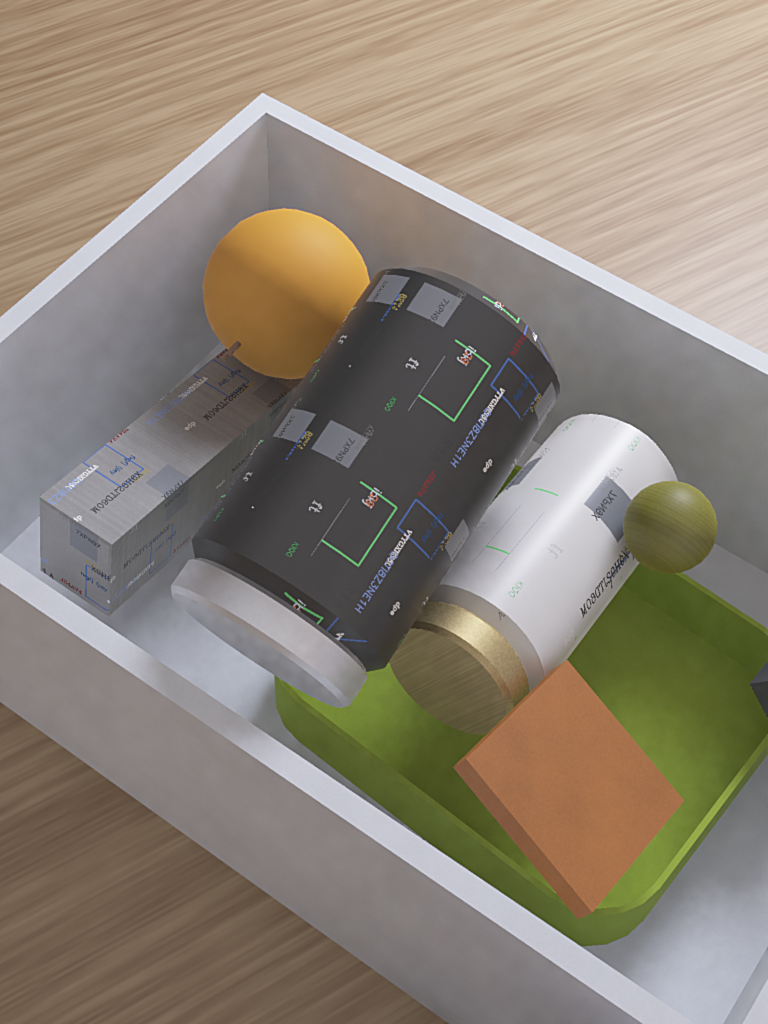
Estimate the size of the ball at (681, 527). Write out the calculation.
Real size ≈ 3.4 cm
Edge pixels: (623, 527), (716, 527)
Size in pixels = 716 - 623 = 93 px
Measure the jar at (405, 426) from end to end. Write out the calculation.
Real size ≈ 15.7 cm
Edge pixels: (250, 659), (492, 297)
Size in pixels = √((492 - 250)² + (659 - 297)²) = 435 px
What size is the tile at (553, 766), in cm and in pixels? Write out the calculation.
Real size ≈ 6.7 cm
Edge pixels: (509, 713), (632, 862)
Size in pixels = √((632 - 509)² + (862 - 713)²) = 193 px
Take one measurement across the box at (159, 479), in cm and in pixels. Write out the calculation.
Real size ≈ 12.6 cm
Edge pixels: (51, 577), (272, 377)
Size in pixels = √((272 - 51)² + (577 - 377)²) = 298 px
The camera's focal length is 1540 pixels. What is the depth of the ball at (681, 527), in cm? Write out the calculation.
Depth = focal length · real size / size in pixels = 1540 · 3.4 / 93 = 56.3 cm
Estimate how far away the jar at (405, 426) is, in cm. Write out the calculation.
Depth = focal length · real size / size in pixels = 1540 · 15.7 / 435 = 55.6 cm
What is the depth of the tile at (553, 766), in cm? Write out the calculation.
Depth = focal length · real size / size in pixels = 1540 · 6.7 / 193 = 53.5 cm
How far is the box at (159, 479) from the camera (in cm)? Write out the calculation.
Depth = focal length · real size / size in pixels = 1540 · 12.6 / 298 = 65.1 cm
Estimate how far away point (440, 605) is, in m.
0.561
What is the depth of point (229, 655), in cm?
66.0
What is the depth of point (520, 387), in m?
0.539
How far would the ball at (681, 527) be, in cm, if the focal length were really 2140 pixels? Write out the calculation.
Depth = focal length · real size / size in pixels = 2140 · 3.4 / 93 = 78.2 cm
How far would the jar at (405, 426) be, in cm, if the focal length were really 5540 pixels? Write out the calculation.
Depth = focal length · real size / size in pixels = 5540 · 15.7 / 435 = 199.9 cm
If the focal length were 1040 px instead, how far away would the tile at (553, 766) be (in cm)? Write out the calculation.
Depth = focal length · real size / size in pixels = 1040 · 6.7 / 193 = 36.1 cm
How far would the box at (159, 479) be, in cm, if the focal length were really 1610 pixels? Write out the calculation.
Depth = focal length · real size / size in pixels = 1610 · 12.6 / 298 = 68.1 cm
